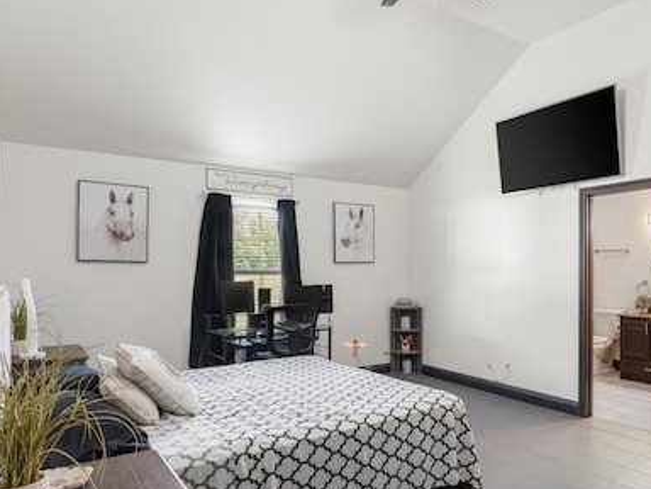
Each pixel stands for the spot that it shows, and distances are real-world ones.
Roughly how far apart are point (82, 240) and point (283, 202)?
6.59 ft

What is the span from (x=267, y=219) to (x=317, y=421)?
3.74 metres

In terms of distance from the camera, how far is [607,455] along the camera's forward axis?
3.34 m

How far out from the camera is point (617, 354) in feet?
20.2

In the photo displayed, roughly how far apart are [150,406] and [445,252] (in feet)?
14.1

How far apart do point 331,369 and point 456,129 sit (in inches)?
140

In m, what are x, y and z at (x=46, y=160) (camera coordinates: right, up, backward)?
(-2.37, 0.71, -4.87)

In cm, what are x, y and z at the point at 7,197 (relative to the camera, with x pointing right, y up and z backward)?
(-260, 37, -472)

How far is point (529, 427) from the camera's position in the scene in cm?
405

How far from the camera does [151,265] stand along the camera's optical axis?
17.1 feet

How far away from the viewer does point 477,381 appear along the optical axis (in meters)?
5.45

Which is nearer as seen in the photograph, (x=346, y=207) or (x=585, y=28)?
(x=585, y=28)

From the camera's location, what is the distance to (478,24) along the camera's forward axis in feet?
15.2

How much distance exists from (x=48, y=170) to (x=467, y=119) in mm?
4196

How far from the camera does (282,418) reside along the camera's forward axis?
2534 millimetres

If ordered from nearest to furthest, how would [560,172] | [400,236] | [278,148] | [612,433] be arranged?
[612,433] → [560,172] → [278,148] → [400,236]

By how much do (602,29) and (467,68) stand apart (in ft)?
4.29

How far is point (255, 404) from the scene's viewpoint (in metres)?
2.81

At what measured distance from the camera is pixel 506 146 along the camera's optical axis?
503 centimetres

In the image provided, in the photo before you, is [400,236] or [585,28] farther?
[400,236]

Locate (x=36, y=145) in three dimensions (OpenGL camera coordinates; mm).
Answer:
(-2428, 832, -4846)

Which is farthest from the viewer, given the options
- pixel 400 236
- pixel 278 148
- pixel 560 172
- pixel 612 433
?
pixel 400 236

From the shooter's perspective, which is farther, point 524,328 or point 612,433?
point 524,328
